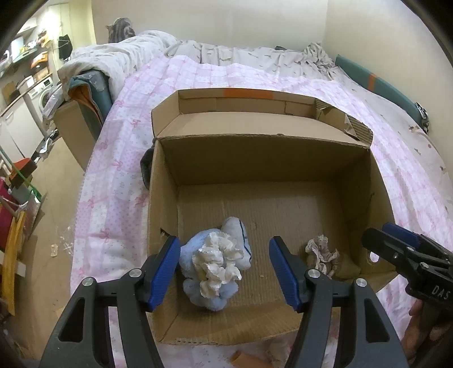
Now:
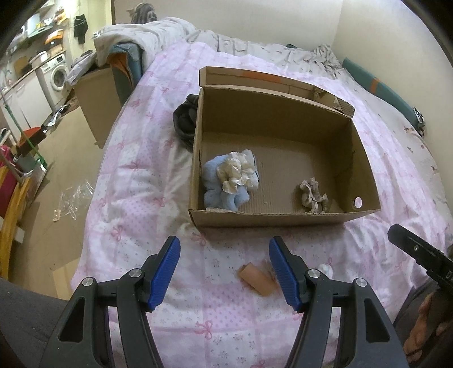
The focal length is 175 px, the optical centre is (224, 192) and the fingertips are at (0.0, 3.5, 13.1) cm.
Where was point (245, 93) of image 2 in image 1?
[221, 138]
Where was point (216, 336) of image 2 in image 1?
out of view
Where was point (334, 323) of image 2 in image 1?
out of view
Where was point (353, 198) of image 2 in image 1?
[368, 251]
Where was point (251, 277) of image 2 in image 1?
[246, 364]
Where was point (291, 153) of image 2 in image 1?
[292, 200]
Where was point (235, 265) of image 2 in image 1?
[227, 353]
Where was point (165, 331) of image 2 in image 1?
out of view
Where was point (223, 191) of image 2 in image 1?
[202, 294]
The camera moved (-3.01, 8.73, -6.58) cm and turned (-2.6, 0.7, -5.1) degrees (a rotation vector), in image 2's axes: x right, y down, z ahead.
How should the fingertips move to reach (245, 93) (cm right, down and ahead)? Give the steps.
Match in image 1: (221, 138)
Lens distortion: too large to triangulate
Depth ≈ 22.7 cm
Right of the camera ≈ 3.1 cm
Down from the camera ≈ -14.6 cm
Offset = (right, down, depth) − fingertips = (3.1, -14.6, 22.7) − (0.0, 3.5, 13.1) = (3.1, -18.1, 9.6) cm
Between the fingers? no
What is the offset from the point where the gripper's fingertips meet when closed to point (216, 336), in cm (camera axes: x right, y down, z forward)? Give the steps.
Match in image 1: out of view, so can't triangulate
Depth ≈ 15.1 cm
Right of the camera ≈ -1.0 cm
Down from the camera ≈ 16.6 cm
Offset = (right, down, depth) − fingertips = (-1.0, 16.6, 15.1) − (0.0, 3.5, 13.1) = (-1.0, 13.1, 2.0) cm
Between the fingers? no
